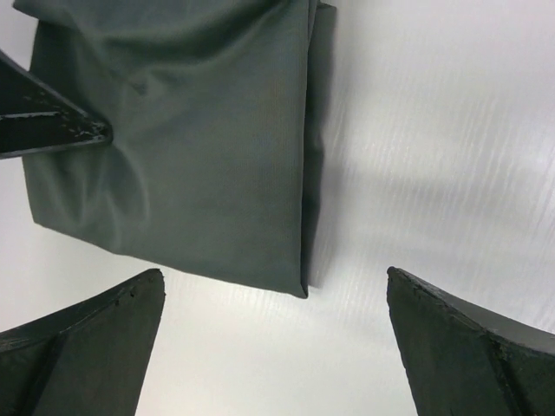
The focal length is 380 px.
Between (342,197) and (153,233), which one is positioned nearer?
(342,197)

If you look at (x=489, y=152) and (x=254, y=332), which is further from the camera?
(x=254, y=332)

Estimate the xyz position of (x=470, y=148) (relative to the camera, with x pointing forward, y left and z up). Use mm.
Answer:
(184, -95, 29)

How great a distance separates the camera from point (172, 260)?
267mm

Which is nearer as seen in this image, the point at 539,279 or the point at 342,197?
the point at 539,279

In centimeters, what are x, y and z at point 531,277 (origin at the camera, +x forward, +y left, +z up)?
(17.9, -12.2, -3.4)

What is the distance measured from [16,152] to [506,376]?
0.272 metres

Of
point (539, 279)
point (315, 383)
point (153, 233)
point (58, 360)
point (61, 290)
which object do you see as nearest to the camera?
point (58, 360)

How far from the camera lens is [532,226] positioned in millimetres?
176

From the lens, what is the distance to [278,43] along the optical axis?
0.205 meters

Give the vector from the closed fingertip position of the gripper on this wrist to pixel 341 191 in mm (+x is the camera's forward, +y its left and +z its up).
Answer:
(69, -38, 37)

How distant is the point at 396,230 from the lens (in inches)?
8.10

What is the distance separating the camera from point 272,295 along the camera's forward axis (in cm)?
24.9

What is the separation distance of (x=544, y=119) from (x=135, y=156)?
0.241 m

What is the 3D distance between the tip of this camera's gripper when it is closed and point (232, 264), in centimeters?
10.2

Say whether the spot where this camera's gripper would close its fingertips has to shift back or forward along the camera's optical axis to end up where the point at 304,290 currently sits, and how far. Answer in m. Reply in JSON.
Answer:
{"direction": "forward", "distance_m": 0.086}

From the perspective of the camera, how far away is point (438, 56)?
18.5cm

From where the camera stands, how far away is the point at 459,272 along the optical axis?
194 millimetres

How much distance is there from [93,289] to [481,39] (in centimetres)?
34.3

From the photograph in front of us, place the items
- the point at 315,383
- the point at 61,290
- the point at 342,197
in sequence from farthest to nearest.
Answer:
1. the point at 61,290
2. the point at 315,383
3. the point at 342,197

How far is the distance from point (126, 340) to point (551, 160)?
18.9 centimetres

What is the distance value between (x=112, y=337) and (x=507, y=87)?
0.191m

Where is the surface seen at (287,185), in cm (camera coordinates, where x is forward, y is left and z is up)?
(21.8, -0.6, 1.3)

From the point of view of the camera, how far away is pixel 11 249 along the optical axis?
39.4 centimetres

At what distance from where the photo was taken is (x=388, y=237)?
8.20 inches

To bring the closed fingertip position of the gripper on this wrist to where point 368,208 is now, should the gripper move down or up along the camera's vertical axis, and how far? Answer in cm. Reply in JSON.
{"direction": "up", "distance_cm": 2.8}

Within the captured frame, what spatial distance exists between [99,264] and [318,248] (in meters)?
0.208
